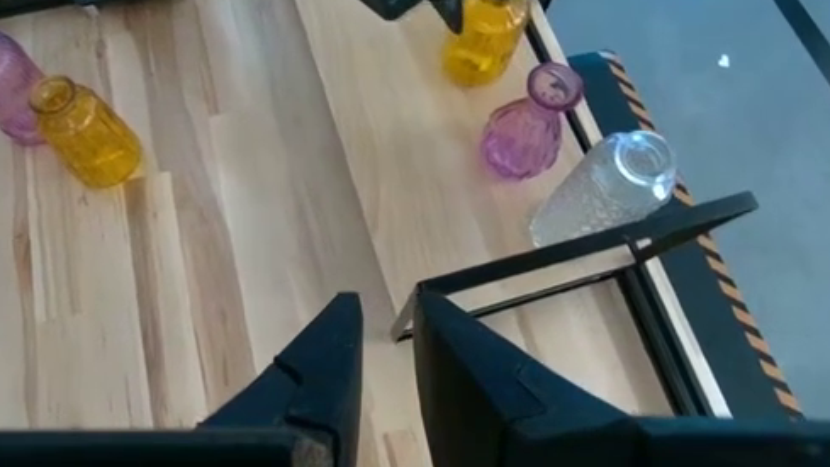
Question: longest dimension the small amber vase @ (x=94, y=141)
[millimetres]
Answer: 112 millimetres

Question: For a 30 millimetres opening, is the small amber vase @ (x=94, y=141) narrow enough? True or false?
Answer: False

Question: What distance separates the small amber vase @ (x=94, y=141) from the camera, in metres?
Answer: 0.455 metres

